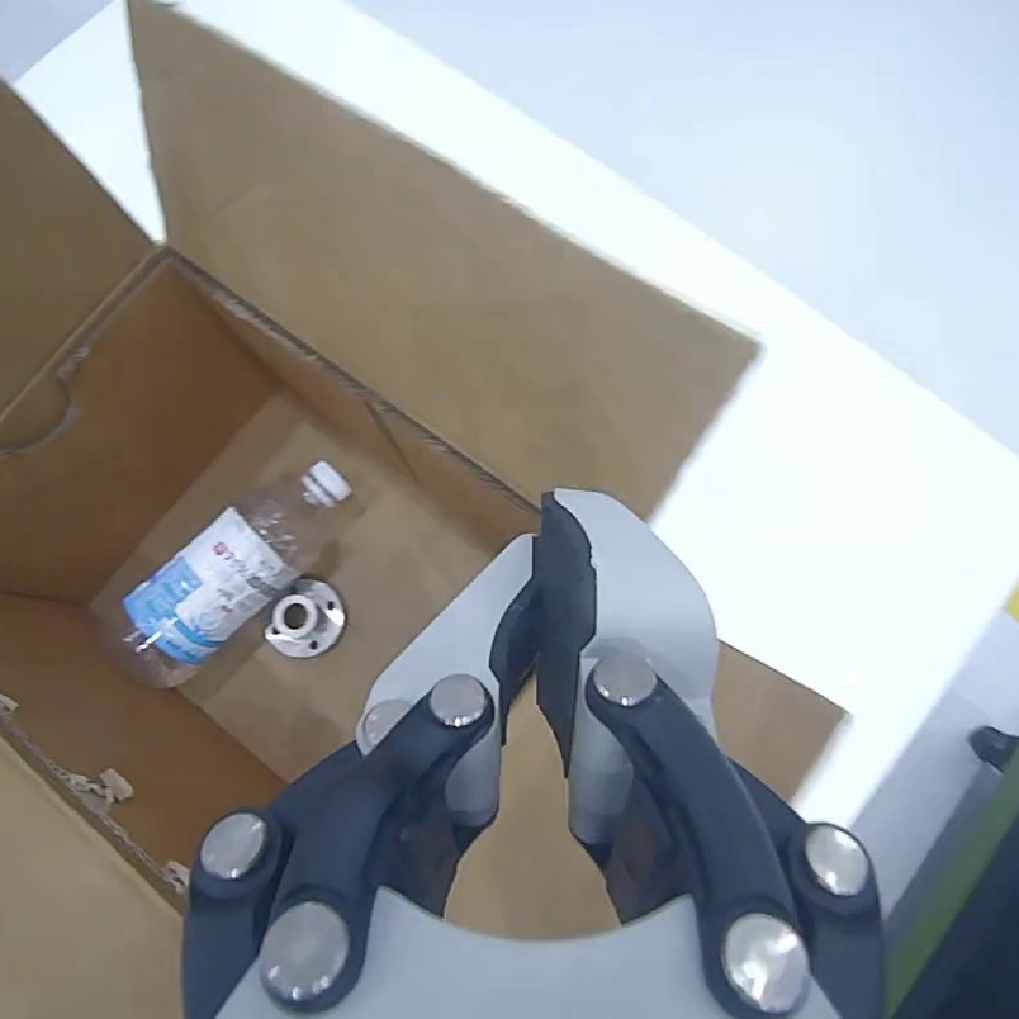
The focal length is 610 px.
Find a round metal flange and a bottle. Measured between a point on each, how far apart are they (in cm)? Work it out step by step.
Round metal flange: at (309, 620), depth: about 41.9 cm
Bottle: at (231, 574), depth: about 38.1 cm
Offset across the image: about 4.8 cm
Depth offset = 41.9 - 38.1 = 3.8 cm
Distance = sqrt(offset across the image^2 + depth offset^2) = sqrt(4.8^2 + 3.8^2) = 6.1 cm
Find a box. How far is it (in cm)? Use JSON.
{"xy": [17, 397], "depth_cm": 30.5}
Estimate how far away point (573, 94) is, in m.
1.226
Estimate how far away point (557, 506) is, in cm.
12.1
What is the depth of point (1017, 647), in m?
0.996
